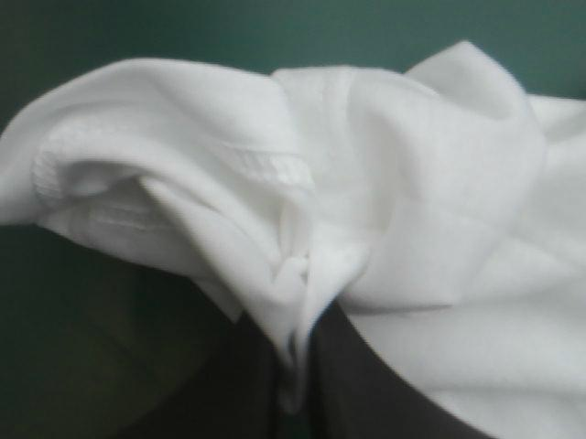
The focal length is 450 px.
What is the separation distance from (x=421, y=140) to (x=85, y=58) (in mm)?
97

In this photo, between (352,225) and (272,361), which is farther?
(352,225)

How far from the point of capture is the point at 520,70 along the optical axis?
12.9cm

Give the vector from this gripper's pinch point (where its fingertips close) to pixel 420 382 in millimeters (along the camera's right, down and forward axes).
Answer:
(35, 20, 7)

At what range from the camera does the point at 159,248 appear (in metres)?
0.119

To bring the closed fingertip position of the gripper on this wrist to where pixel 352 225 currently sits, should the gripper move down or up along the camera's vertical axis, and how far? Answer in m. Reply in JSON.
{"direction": "up", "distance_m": 0.024}

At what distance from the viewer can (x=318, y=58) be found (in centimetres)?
13.1

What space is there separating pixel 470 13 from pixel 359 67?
0.113 feet

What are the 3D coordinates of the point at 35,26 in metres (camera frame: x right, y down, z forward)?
(-0.073, -0.049, 0.132)

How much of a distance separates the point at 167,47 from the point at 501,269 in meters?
0.113

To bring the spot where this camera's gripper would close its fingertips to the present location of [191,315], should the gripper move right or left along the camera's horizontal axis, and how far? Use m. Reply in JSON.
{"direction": "left", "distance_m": 0.030}

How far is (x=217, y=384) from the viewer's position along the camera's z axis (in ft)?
0.239

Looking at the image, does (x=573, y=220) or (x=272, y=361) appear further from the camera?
(x=573, y=220)

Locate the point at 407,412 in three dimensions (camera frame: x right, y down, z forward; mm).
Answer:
(17, 30, 64)

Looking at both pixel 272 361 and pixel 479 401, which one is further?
pixel 479 401

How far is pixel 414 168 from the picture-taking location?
0.115m

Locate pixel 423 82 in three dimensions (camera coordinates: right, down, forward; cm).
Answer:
(3.7, -3.2, 12.7)

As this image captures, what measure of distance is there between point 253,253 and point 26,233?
0.074 metres

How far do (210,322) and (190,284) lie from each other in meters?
0.013

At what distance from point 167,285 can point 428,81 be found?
9.5 cm

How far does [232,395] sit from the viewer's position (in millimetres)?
70

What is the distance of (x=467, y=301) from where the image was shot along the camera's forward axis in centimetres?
12.6

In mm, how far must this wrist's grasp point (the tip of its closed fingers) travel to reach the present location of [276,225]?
26

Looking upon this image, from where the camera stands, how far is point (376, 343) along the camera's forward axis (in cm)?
12.5

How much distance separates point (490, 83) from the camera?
0.396 ft
